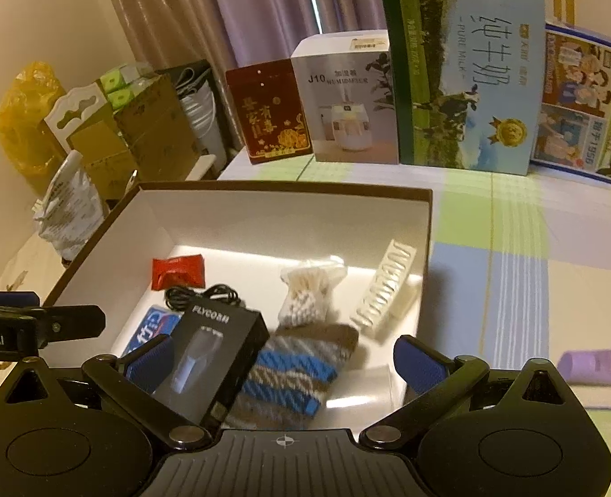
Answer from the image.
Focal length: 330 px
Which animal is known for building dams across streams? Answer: Beavers are known for building dams from branches and mud.
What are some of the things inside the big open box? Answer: Small red packet, black cable, black box, cotton swabs, striped knitted item
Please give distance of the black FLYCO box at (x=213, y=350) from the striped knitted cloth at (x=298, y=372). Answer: About 0.082 m
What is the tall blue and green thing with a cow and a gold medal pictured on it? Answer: It is a milk carton box, with Chinese writing on the front.
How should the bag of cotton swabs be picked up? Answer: Grip the bag gently around its middle so the swabs don't get crushed or spill out.
